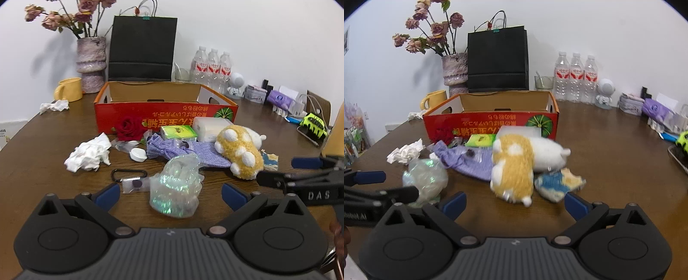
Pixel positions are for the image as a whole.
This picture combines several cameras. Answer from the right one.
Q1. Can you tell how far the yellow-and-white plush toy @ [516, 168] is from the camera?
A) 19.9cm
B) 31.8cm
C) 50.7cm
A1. A)

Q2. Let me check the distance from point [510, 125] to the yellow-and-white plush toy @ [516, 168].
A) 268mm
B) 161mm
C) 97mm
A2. B)

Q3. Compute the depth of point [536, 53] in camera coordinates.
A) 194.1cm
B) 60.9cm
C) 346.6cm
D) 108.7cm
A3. B)

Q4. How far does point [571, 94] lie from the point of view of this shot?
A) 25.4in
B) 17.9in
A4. A)

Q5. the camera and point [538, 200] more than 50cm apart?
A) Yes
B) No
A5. B)

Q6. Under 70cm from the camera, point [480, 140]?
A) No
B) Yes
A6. B)

